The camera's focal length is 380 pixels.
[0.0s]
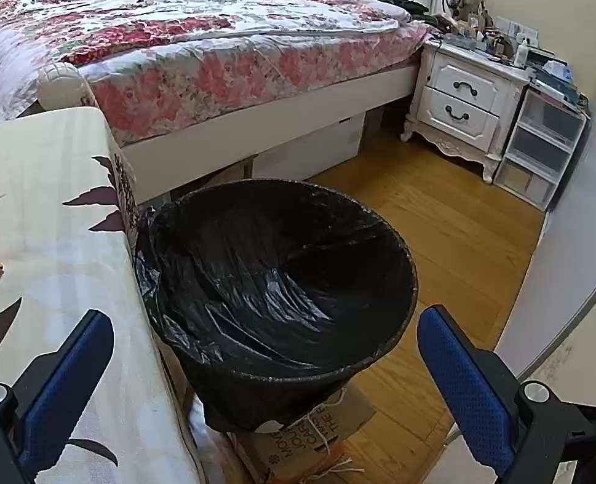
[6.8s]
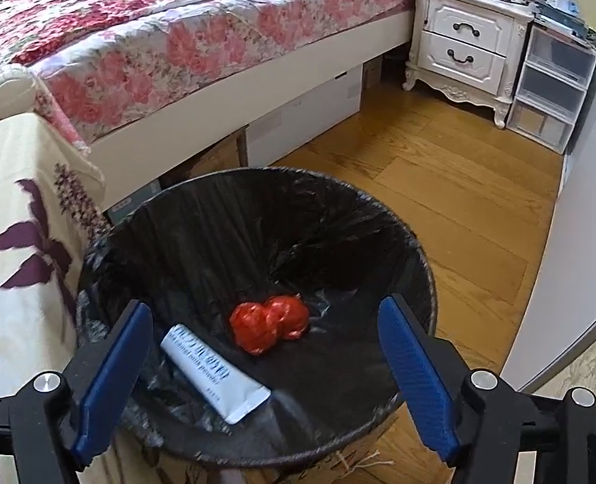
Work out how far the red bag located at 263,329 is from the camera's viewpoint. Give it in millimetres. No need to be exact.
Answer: 338 millimetres
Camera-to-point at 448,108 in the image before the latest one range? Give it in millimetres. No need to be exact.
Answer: 1647 millimetres
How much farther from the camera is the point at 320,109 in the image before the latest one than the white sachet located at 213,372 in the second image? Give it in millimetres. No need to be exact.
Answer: 984 millimetres
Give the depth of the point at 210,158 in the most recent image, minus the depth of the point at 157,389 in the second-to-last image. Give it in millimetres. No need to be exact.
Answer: 826 millimetres
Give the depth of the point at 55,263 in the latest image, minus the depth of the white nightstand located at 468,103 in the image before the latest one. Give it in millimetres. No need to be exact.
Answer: -1328 millimetres
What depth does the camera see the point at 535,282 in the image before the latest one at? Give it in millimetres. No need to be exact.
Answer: 959 millimetres
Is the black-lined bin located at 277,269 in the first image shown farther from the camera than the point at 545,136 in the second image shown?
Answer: no
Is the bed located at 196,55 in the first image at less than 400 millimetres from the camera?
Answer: no
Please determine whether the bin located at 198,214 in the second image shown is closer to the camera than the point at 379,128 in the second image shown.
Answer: yes
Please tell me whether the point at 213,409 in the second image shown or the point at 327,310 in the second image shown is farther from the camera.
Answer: the point at 327,310 in the second image shown
